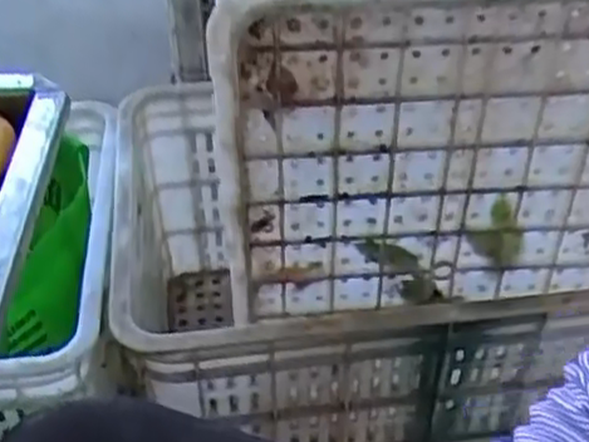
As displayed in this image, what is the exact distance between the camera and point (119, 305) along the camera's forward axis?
61.7 cm

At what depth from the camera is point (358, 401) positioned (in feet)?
2.302

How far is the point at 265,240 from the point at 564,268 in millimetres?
238

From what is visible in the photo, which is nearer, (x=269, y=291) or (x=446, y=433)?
(x=269, y=291)

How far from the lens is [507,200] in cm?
59.7

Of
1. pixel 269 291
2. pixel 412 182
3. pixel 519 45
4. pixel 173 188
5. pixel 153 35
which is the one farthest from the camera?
pixel 153 35

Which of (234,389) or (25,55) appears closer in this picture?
(234,389)

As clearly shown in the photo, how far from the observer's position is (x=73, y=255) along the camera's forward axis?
703 mm

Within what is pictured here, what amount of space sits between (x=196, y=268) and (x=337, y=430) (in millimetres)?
260

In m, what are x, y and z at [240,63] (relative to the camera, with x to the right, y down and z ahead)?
(-0.034, -0.098, 0.516)

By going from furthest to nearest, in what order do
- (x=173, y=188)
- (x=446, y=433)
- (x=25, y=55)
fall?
(x=25, y=55) → (x=173, y=188) → (x=446, y=433)

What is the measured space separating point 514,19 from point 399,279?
0.236 m

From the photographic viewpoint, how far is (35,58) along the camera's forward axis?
1335 mm

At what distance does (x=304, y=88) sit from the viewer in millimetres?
528

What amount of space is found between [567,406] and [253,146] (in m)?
0.305

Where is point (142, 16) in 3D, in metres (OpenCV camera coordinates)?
(-0.215, -0.288, 1.165)

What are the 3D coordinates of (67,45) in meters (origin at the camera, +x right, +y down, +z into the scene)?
(-0.358, -0.276, 1.297)

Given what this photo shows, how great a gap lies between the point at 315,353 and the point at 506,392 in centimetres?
18.9

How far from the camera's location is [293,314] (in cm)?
66.8

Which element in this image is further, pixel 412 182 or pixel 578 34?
pixel 412 182

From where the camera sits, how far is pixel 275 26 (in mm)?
494

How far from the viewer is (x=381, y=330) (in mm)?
612

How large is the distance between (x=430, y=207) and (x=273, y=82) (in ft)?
0.519
